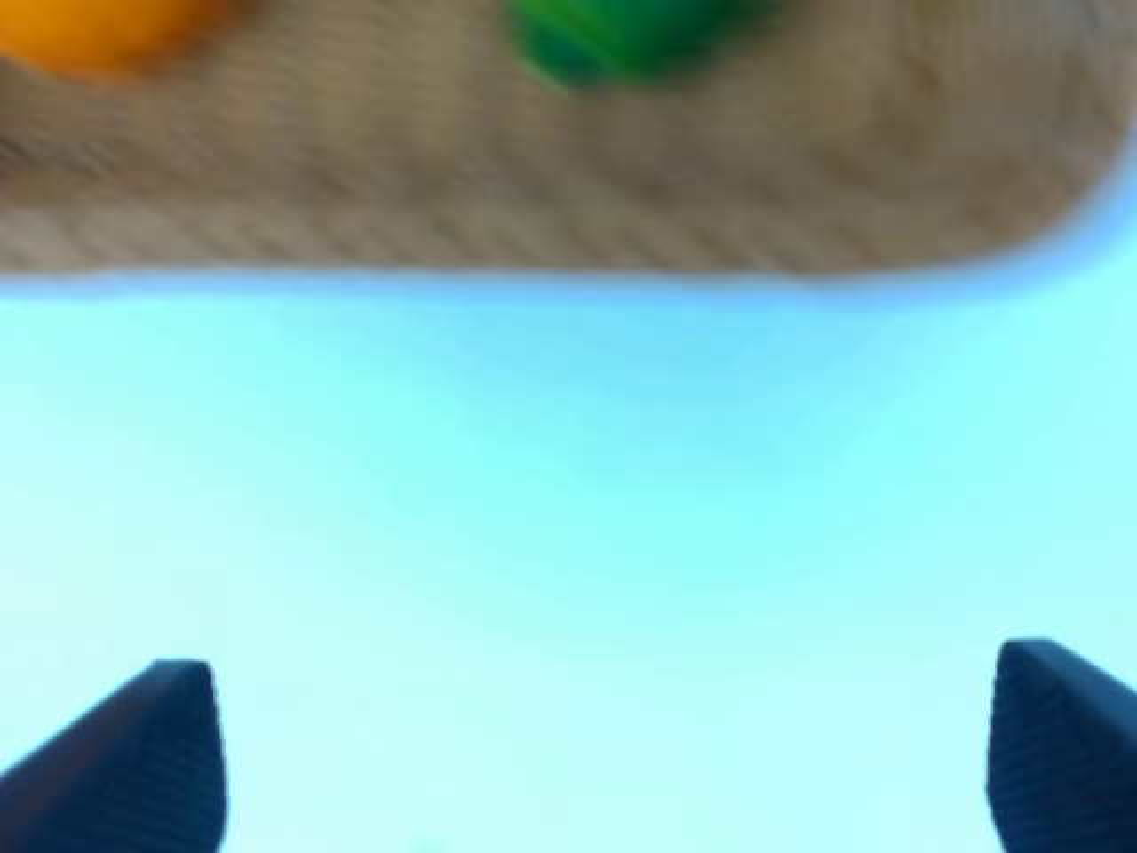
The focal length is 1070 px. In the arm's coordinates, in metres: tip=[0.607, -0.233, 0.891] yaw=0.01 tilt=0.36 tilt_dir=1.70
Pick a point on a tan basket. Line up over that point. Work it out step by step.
Tan basket: at (878, 134)
Spot straight below the gripper: (609, 528)
Offset right in the image ≈ 0.066 m
Offset up in the image ≈ 0.099 m
Image right, in the arm's axes = (cos(yaw), sin(yaw)) = (cos(0.01), sin(0.01)) = (1.000, 0.010)
Image up, in the arm's axes = (-sin(yaw), cos(yaw)) = (-0.010, 1.000)
Move = offset right × image right + offset up × image up = 0.066 × (1.000, 0.010) + 0.099 × (-0.010, 1.000) = (0.065, 0.100) m
Target = tip + move = (0.607, -0.233) + (0.065, 0.100) = (0.672, -0.133) m
Length of the move = √(0.065² + 0.100²) = 0.119 m
Lined up before the move (within 0.02 m)? 0.119 ≥ 0.02, so no
